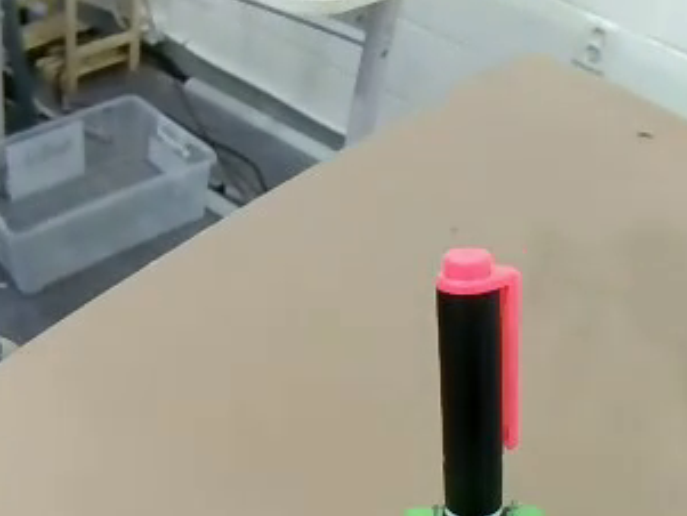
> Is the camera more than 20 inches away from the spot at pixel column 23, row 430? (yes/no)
no
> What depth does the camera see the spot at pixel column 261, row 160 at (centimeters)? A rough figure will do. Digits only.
205
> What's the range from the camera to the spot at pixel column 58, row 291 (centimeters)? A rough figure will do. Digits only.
166
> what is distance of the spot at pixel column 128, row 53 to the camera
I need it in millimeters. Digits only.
2280
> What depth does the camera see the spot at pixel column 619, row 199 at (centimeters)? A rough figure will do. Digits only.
54
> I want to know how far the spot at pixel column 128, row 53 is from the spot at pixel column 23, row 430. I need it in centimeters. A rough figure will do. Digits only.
211
